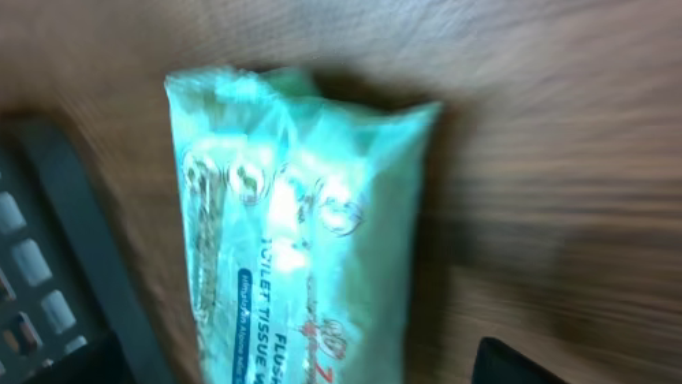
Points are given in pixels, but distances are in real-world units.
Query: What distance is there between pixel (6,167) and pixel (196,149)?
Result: Around 185 mm, point to point.
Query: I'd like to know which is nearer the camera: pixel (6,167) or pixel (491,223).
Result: Pixel (491,223) is the nearer one.
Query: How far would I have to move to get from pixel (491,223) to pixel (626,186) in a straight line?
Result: Approximately 28 mm.
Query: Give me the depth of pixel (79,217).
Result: Roughly 268 mm from the viewpoint.
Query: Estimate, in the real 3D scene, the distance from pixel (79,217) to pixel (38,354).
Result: Looks like 85 mm.
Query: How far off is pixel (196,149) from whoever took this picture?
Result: That's 122 mm.
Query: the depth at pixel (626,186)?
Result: It's 88 mm away.
